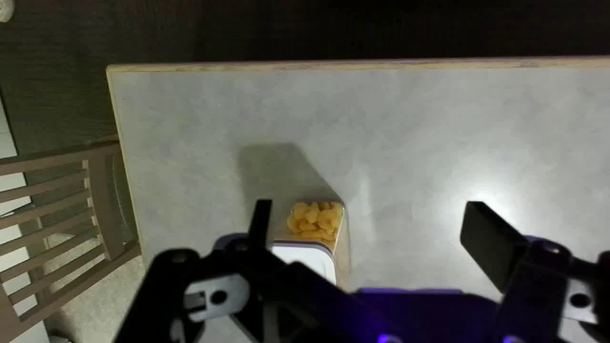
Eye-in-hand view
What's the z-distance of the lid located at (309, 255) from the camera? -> Maybe 16.2 in.
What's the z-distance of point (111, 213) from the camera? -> Maybe 40.4 in.
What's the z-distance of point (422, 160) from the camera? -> Maybe 19.9 in.
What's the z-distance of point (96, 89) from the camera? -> Maybe 57.8 in.
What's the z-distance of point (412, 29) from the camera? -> Maybe 42.6 in.
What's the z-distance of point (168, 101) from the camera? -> Maybe 22.6 in.
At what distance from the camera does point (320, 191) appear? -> Around 22.1 in.
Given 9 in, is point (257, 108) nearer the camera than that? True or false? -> false
